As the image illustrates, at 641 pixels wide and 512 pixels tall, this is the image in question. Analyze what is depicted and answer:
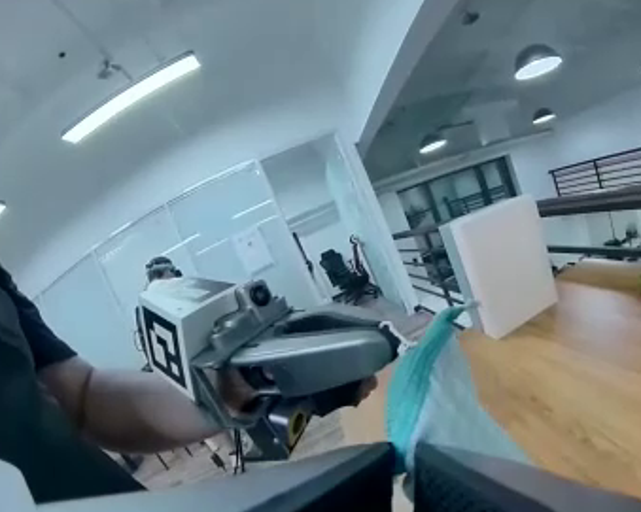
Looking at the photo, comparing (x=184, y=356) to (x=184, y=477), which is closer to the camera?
(x=184, y=356)

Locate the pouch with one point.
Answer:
(422, 373)

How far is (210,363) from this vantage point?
182 millimetres

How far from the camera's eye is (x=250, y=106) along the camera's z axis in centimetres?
309.9

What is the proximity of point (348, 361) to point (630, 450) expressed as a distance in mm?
417

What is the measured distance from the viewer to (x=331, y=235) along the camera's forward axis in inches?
228.00

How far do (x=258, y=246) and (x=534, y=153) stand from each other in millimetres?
6803

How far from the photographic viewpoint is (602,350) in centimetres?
35.5

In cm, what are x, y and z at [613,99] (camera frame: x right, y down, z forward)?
(528.7, -344.9, 341.6)

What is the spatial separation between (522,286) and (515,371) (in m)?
0.248

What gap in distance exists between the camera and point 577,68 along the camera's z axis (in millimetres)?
3473

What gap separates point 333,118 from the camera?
311.4 cm

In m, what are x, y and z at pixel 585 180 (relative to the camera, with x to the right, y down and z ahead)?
(5.846, -2.048, 4.716)

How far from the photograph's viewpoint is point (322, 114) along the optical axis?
3.114m

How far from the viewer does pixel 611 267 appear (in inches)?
23.17

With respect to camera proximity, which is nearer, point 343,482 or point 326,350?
point 343,482

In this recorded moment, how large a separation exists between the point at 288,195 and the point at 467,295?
4.886 meters
